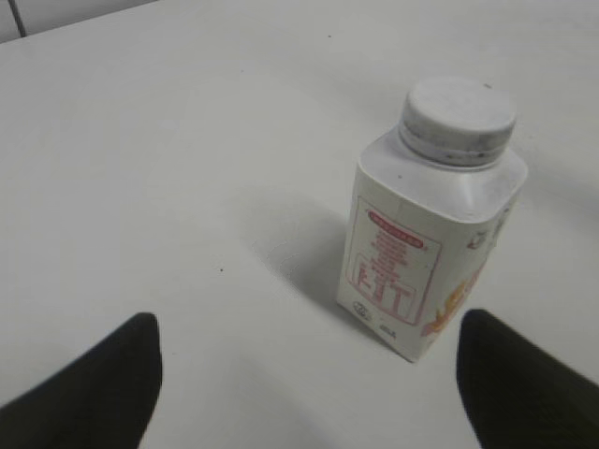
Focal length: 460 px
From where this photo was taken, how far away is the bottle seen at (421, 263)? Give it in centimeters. Looks like 18.1 centimeters.
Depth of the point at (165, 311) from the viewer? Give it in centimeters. 23.4 centimeters, roughly.
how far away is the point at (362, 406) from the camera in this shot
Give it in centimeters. Estimated at 20.5 centimeters.
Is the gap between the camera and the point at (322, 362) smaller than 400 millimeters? yep
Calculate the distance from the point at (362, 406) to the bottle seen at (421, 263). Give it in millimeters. ~73 millimeters
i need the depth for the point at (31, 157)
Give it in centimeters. The depth is 31.4 centimeters.
